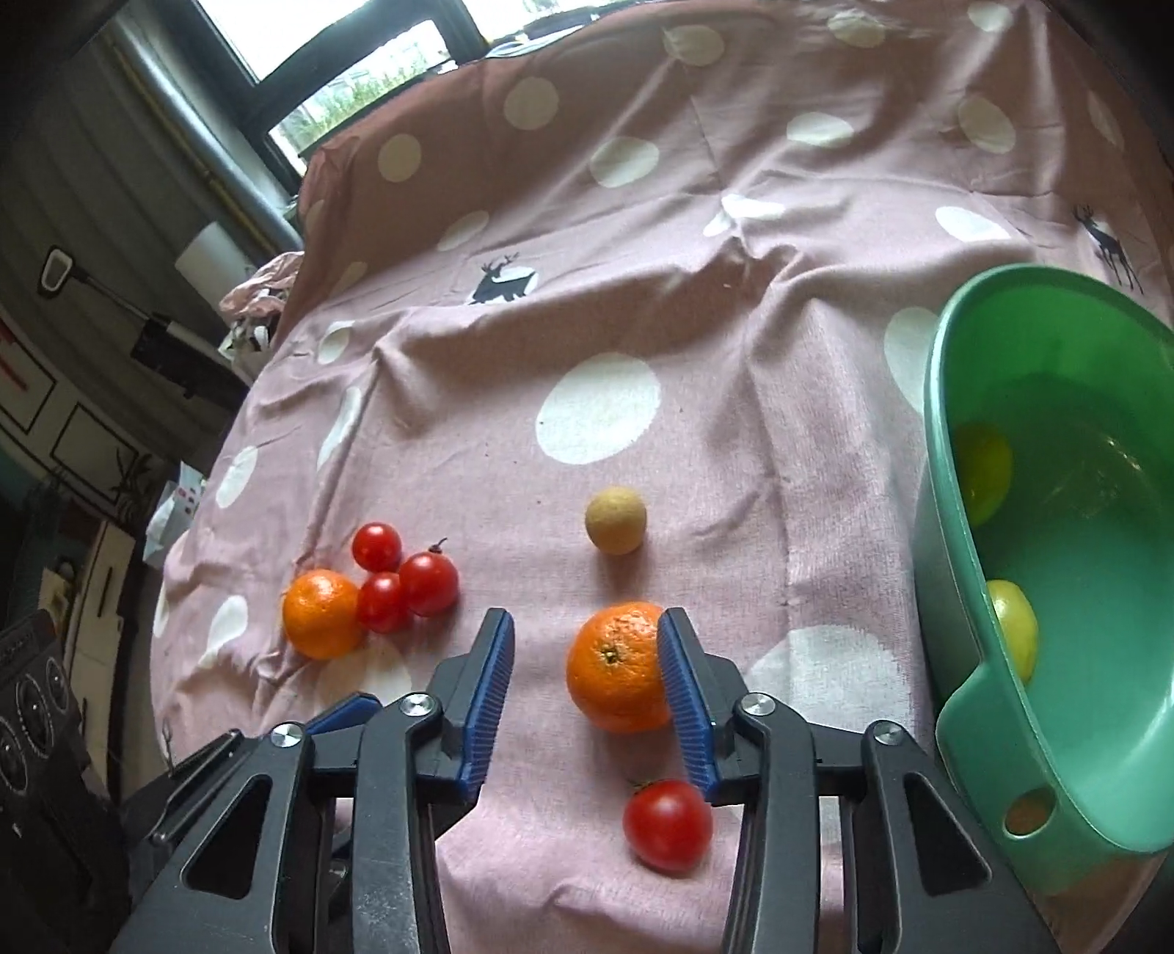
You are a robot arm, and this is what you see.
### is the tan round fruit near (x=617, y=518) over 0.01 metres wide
yes

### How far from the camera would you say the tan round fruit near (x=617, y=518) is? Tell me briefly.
Measured from the camera, the tan round fruit near (x=617, y=518) is 0.174 metres away.

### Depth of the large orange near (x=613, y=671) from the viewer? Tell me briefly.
Seen from the camera, the large orange near (x=613, y=671) lies at a depth of 0.128 metres.

